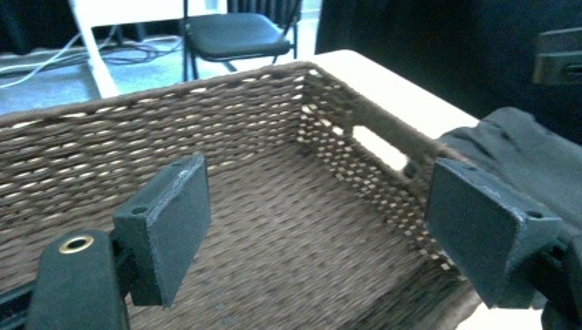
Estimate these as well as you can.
Report the depth value at the spot at pixel <321, 182>.
353 millimeters.
What's the camera's distance to the woven floor at <295, 227>?
304 millimeters.
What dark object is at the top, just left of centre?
a chair
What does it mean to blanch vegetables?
boil briefly, then cool in ice water
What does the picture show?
A gripper's two dark jaws are held over an empty brown woven basket on a pale table, with grey fabric to the right and a chair and cables in the background.
